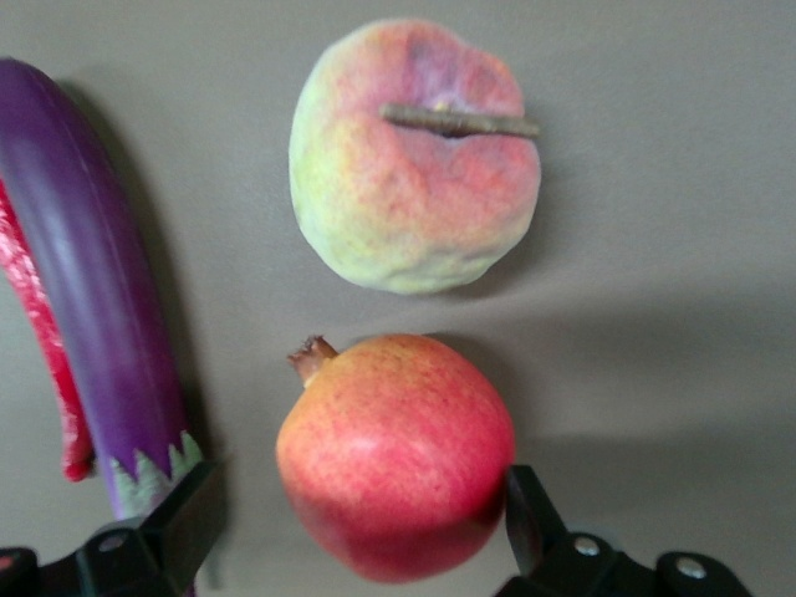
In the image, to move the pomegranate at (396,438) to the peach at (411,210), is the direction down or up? up
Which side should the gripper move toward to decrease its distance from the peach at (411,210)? right
